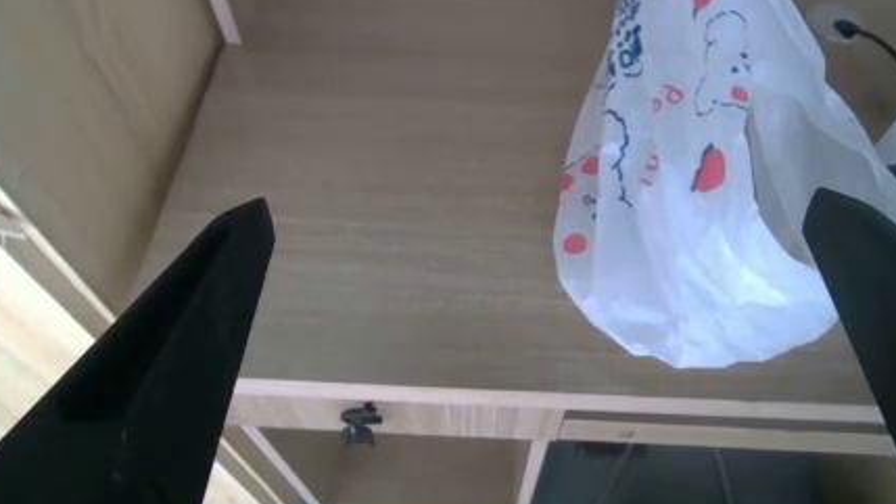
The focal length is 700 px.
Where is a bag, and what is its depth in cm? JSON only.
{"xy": [715, 128], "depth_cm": 38.8}
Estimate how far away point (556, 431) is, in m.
0.547
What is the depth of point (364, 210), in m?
0.516
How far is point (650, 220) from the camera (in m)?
0.420
